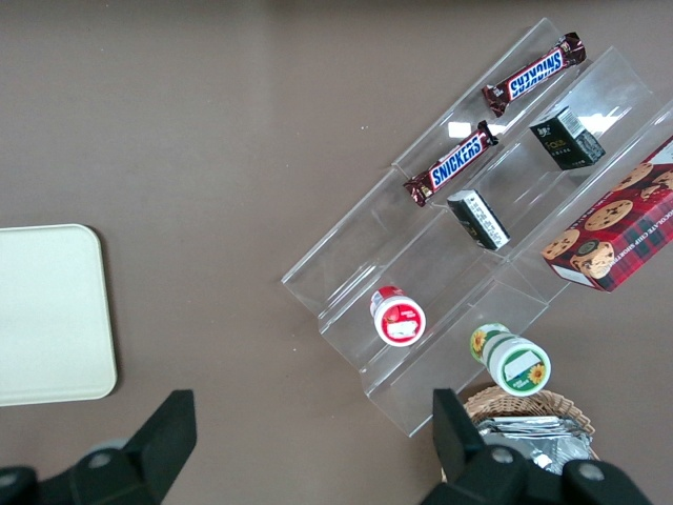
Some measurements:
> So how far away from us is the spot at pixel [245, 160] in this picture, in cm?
58.0 cm
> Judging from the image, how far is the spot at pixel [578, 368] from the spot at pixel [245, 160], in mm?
575 mm
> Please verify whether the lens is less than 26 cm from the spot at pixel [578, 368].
No
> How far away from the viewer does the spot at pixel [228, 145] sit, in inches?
22.7 in
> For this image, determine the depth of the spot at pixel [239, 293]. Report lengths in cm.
60.3 cm
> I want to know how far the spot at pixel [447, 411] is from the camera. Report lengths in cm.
12.1 cm
